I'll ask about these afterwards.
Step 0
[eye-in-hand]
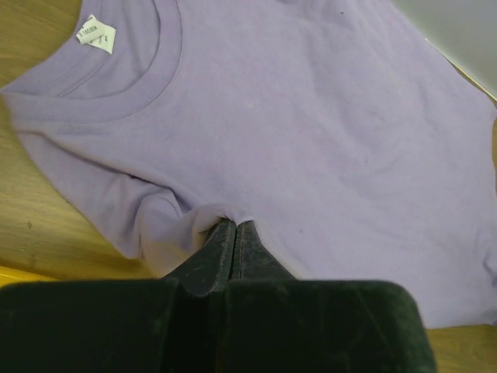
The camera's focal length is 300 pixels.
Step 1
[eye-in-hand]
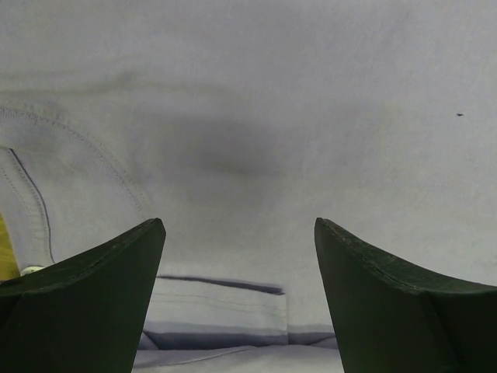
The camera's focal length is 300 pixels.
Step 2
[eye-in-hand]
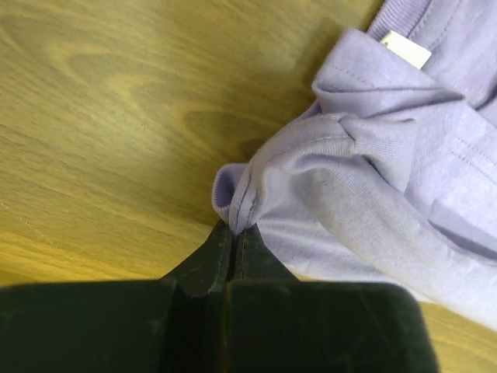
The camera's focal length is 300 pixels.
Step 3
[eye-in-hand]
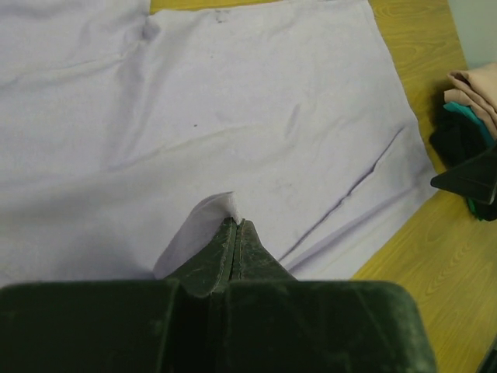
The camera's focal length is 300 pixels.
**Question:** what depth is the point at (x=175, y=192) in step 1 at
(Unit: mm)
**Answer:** 182

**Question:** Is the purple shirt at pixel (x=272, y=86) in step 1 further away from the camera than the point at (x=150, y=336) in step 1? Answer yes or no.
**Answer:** No.

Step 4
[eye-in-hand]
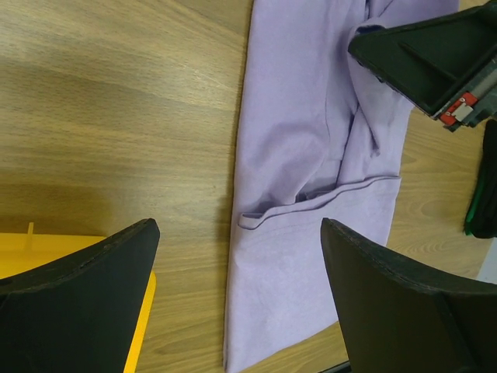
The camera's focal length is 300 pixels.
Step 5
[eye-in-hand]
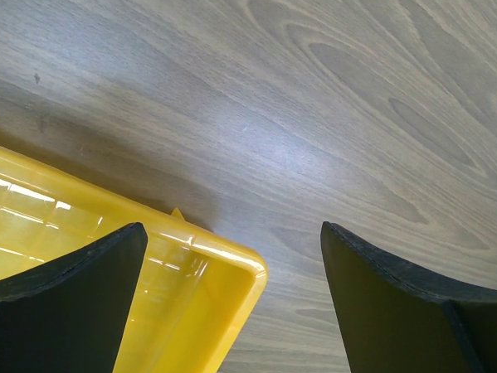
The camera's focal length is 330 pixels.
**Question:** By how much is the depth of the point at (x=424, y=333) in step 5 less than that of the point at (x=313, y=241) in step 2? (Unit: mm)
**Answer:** 95

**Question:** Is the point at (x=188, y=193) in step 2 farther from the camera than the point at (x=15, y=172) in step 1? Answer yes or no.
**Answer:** No.

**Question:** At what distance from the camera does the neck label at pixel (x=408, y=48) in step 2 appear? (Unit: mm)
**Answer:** 120

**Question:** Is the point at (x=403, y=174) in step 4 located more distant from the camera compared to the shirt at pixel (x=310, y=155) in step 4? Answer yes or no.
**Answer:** Yes.

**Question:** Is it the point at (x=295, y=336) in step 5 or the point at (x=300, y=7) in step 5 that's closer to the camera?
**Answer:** point at (x=300, y=7) in step 5

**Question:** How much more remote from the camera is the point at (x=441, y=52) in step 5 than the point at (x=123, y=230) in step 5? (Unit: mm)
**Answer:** 171

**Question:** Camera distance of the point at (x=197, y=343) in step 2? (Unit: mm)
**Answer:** 54

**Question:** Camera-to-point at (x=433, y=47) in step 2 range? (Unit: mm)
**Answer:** 121

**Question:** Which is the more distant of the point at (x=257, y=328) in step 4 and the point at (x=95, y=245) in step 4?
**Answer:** point at (x=257, y=328) in step 4

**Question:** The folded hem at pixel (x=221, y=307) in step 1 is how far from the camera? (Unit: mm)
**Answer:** 216

